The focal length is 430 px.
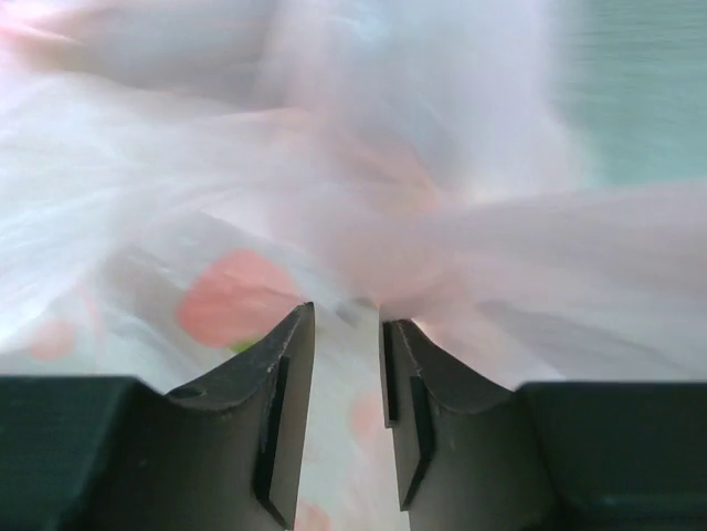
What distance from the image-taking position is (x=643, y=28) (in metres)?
0.21

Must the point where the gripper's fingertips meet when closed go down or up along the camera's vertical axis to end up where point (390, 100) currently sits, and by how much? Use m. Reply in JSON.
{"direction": "up", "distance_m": 0.105}

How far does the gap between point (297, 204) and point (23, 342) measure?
14.9cm

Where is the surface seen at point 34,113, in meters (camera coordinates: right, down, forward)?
(-0.156, -0.074, 0.209)

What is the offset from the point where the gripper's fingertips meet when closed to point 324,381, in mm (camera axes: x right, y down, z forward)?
(-11, 36, 50)

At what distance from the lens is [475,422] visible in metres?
0.05

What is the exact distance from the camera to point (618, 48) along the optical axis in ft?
0.70

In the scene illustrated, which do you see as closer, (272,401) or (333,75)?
(272,401)

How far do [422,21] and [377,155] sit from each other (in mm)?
72

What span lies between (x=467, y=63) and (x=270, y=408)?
206 millimetres

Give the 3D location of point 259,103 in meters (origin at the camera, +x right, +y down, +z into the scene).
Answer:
(-0.051, -0.086, 0.229)

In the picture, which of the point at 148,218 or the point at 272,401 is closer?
the point at 272,401

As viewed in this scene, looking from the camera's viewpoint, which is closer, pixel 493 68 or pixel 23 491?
pixel 23 491

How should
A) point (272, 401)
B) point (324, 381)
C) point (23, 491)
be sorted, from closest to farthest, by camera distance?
point (23, 491), point (272, 401), point (324, 381)

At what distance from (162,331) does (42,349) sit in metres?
0.06

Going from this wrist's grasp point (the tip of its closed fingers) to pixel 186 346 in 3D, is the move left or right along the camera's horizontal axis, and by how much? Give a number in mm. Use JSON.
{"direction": "left", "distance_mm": 76}

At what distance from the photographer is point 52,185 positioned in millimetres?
203

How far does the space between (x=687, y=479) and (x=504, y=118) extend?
22.5 cm

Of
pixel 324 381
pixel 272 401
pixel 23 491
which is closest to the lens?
pixel 23 491

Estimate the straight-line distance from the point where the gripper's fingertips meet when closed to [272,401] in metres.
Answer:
0.07

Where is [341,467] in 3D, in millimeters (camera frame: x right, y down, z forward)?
(-6, 98, 208)

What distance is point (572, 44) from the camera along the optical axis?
0.22 m

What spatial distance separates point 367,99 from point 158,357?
165mm

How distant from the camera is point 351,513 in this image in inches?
8.39

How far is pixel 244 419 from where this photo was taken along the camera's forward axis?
0.07 m

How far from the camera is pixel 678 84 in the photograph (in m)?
0.21

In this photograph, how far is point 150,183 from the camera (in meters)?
0.20
